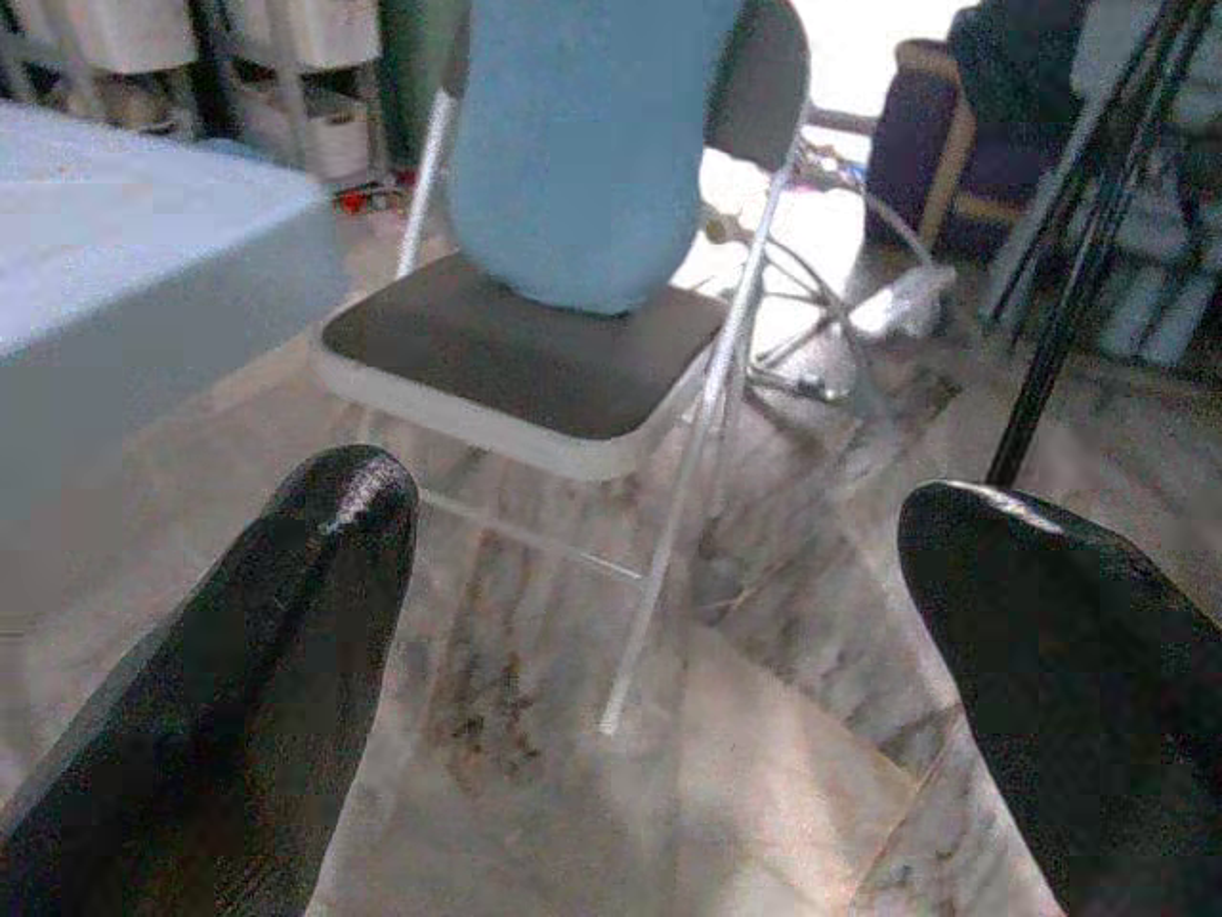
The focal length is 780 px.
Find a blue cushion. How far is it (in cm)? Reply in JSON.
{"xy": [541, 182], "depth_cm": 76.1}
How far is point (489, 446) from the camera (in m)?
0.662
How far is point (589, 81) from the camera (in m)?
0.717
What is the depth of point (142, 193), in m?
0.261
